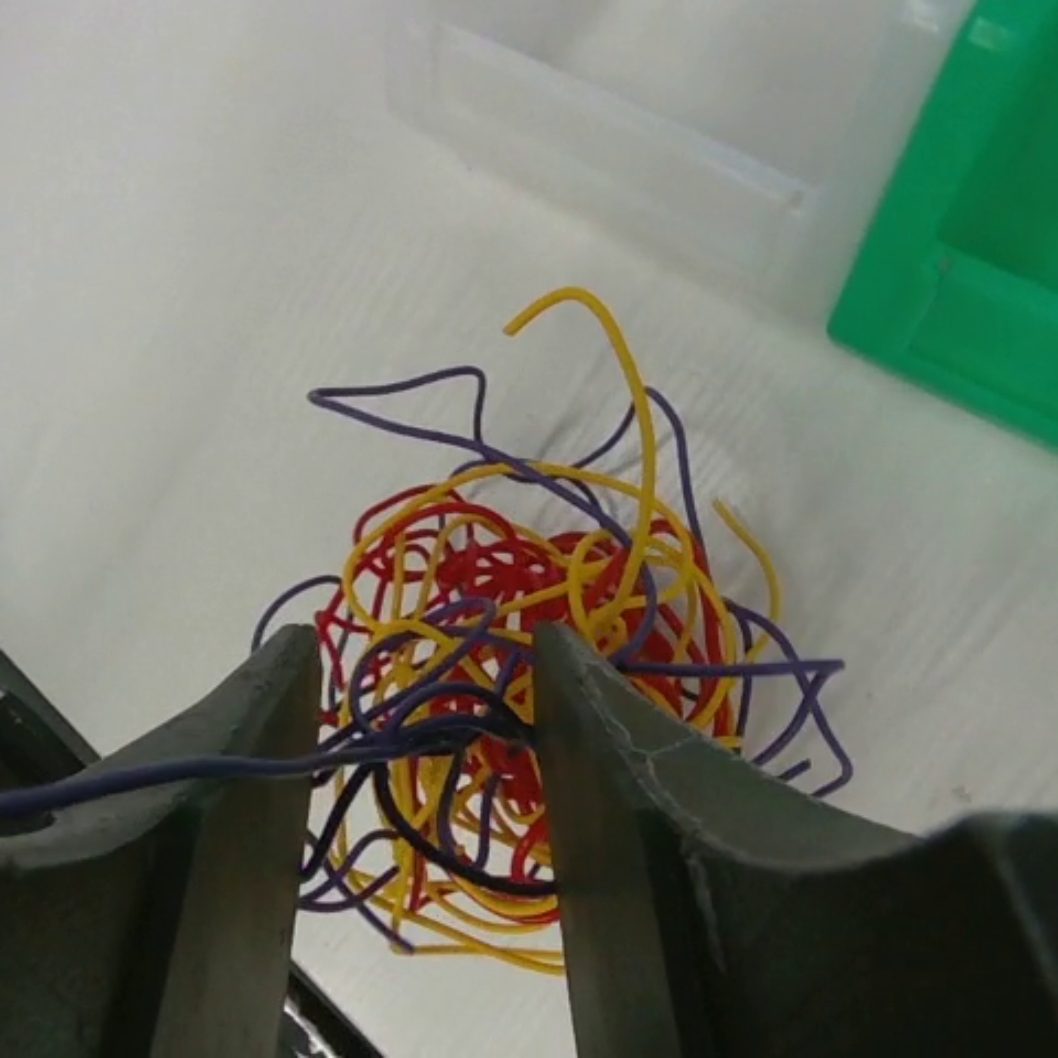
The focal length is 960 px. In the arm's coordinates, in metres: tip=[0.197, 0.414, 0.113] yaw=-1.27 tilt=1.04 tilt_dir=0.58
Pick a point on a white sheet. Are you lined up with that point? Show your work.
White sheet: at (36, 230)
Going straight down, the gripper lands at: (593, 631)
Error right in the image ≈ -0.193 m
Error up in the image ≈ 0.136 m
Image right, in the arm's axes = (cos(yaw), sin(yaw)) = (cos(-1.27), sin(-1.27)) = (0.296, -0.955)
Image up, in the arm's axes = (-sin(yaw), cos(yaw)) = (0.955, 0.296)
Move = error right × image right + error up × image up = -0.193 × (0.296, -0.955) + 0.136 × (0.955, 0.296) = (0.073, 0.225) m
Goal = tip + move = (0.197, 0.414) + (0.073, 0.225) = (0.270, 0.639) m
Distance to move = √(0.073² + 0.225²) = 0.237 m
Lined up (within 0.02 m)? 0.237 ≥ 0.02, so no
